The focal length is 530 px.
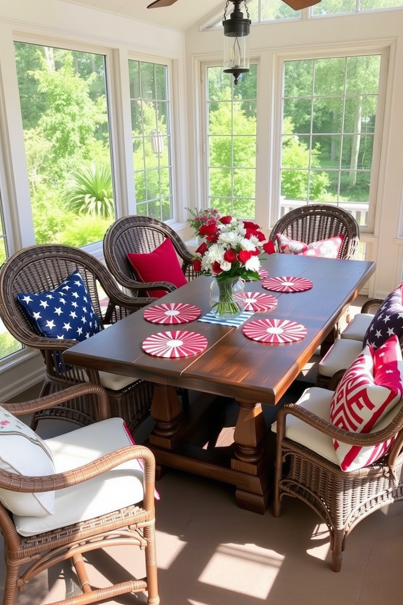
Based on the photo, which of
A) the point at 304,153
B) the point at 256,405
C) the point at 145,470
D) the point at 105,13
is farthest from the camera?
the point at 304,153

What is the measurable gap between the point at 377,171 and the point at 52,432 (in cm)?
360

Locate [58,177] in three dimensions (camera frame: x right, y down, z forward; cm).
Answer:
(-104, -92, 387)

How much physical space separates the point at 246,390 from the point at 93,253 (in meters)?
2.58

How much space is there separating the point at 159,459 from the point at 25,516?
0.95m

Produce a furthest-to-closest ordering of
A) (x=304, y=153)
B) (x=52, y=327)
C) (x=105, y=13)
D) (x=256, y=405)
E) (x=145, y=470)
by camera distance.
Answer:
(x=304, y=153)
(x=105, y=13)
(x=52, y=327)
(x=256, y=405)
(x=145, y=470)

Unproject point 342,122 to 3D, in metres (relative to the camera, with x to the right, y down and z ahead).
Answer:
(1.29, -1.65, 4.84)

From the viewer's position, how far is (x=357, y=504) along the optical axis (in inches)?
80.3

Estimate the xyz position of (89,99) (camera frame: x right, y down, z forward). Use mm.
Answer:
(-865, -1573, 4092)

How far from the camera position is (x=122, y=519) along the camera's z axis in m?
1.77

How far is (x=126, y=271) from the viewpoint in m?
3.63

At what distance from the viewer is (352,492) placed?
2009mm

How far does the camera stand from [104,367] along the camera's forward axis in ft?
7.22

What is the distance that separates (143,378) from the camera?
2137 mm

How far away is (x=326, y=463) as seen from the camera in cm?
202

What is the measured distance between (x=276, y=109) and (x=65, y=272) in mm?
2901

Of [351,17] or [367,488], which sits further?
[351,17]

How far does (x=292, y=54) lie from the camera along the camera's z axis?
4749mm

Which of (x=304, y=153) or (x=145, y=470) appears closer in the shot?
(x=145, y=470)

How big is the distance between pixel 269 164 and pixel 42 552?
13.2 ft

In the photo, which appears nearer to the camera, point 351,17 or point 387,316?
point 387,316

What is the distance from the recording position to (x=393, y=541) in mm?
2161

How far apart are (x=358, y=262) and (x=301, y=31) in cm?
239
